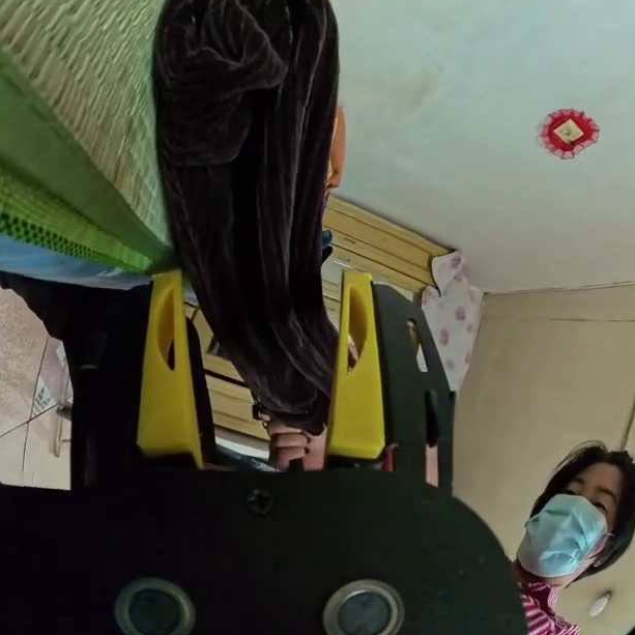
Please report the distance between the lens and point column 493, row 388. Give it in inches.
99.1 in
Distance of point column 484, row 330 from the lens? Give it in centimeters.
284.1 cm
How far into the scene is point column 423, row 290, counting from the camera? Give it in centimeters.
219.9 cm
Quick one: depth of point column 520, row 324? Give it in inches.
96.7 in
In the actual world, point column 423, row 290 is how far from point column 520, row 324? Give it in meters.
1.180 m
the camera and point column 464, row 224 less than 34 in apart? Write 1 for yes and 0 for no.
0
